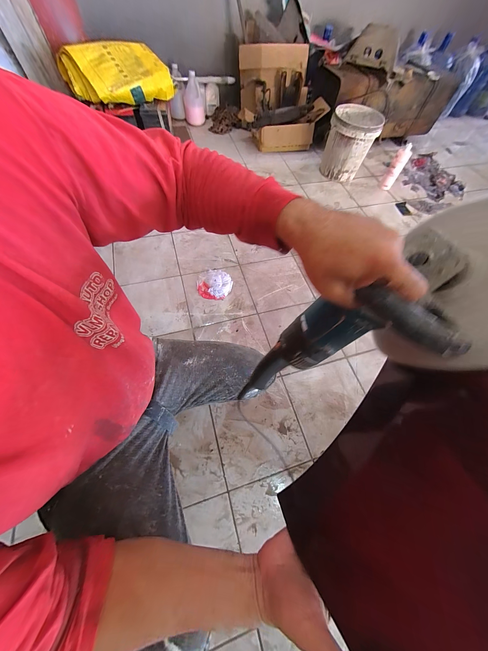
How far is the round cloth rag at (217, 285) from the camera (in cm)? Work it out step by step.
Edge pixels: (196, 285), (232, 285)
Real size ≈ 17.2 cm
Apparent size = 232 - 196 = 36 px
Focal length ≈ 220 px
Distance from the camera = focal length * real size / apparent size = 220 * 17.2 / 36 = 105.1 cm
